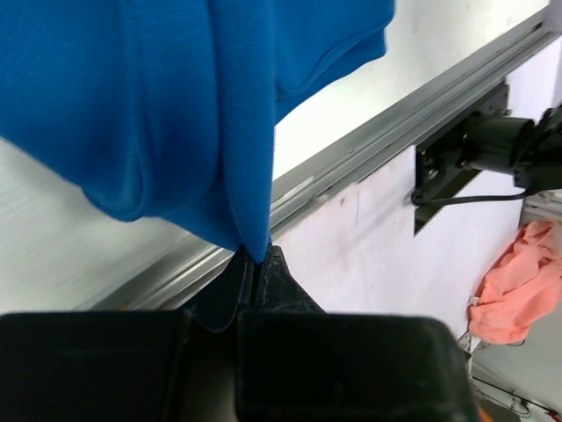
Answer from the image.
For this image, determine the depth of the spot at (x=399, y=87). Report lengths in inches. 12.4 inches
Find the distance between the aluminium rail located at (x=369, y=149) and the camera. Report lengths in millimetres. 314 millimetres
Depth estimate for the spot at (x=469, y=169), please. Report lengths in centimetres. 46.1 centimetres
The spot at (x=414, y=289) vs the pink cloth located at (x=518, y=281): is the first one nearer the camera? yep
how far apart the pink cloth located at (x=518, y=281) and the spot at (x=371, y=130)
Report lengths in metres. 0.535 metres
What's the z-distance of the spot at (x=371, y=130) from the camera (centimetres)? 30.8 centimetres
